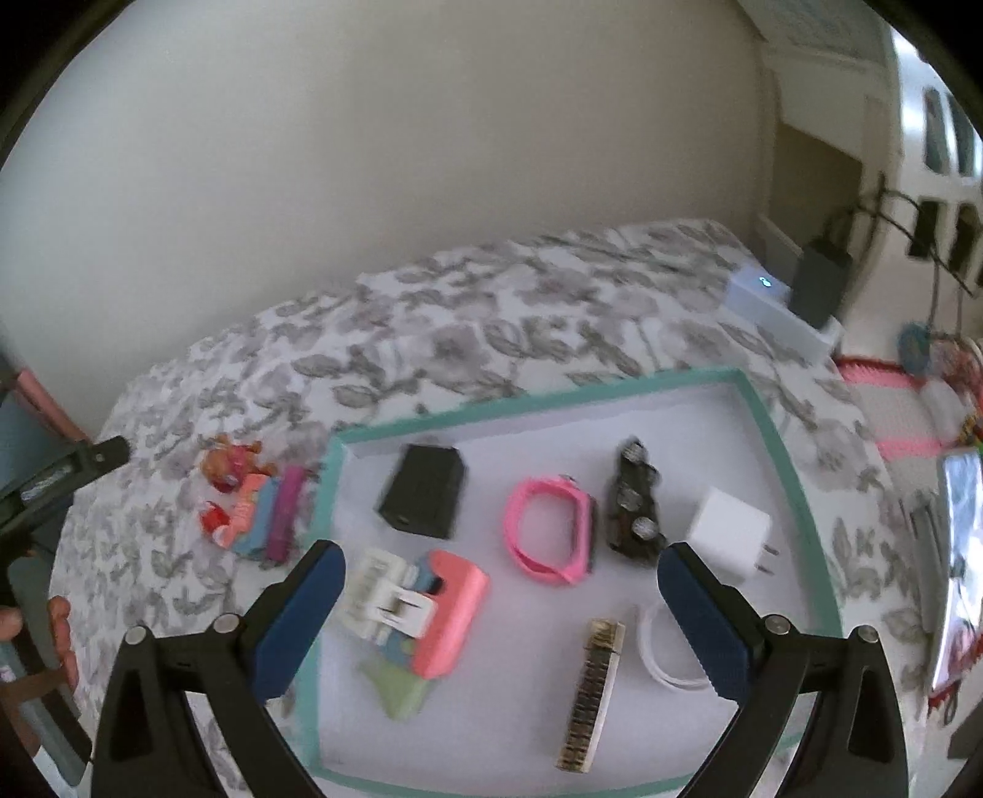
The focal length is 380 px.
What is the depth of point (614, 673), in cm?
14.5
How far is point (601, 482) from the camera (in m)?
0.22
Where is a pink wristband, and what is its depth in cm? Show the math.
Pixel: (558, 486)
Opposite edges: (503, 530), (593, 530)
Apparent size = 593 - 503 = 90 px
Actual size ≈ 4.9 cm
Distance from the camera = focal length · actual size / apparent size = 380 · 4.9 / 90 = 20.7 cm
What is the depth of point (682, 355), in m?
0.27
